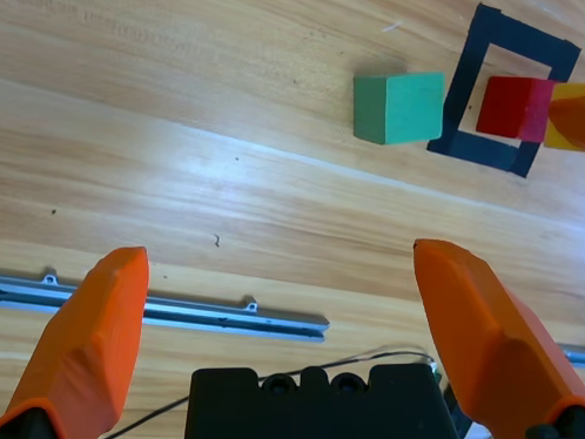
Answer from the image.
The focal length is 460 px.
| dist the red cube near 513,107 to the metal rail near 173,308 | 10.6 in. |
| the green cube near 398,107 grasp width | 2.1 in. |
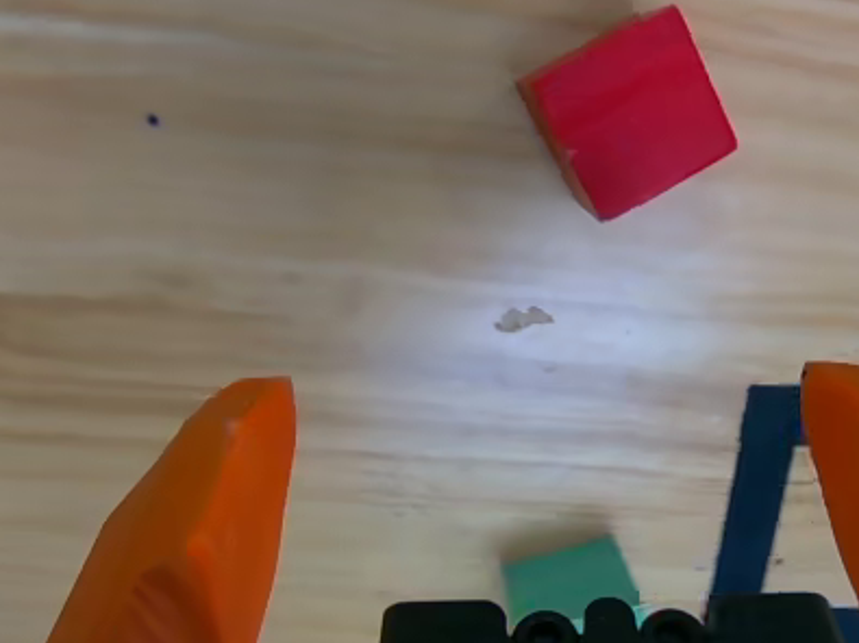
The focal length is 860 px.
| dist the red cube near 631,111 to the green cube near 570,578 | 6.0 in. |
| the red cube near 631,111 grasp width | 1.7 in. |
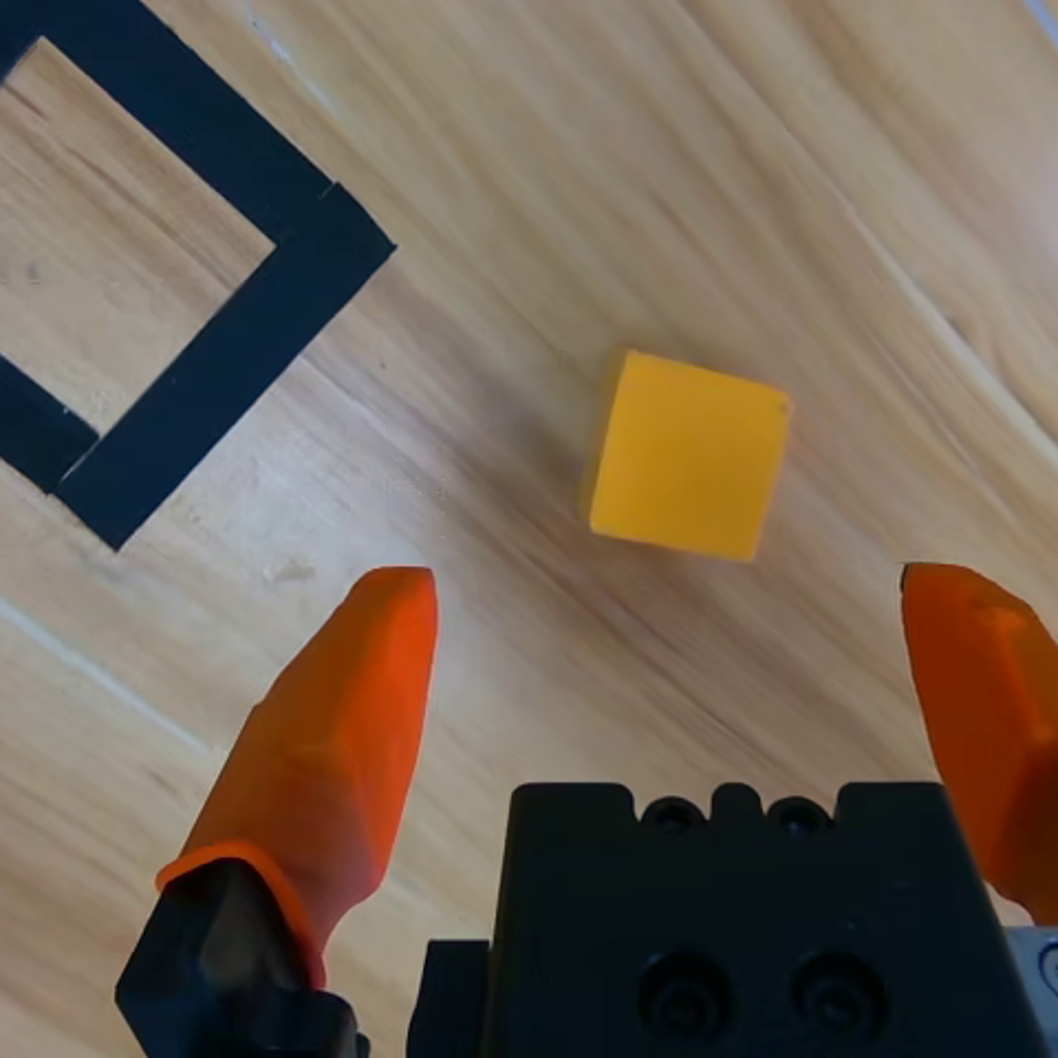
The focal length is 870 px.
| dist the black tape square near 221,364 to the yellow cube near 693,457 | 4.6 in. |
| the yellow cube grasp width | 1.5 in. |
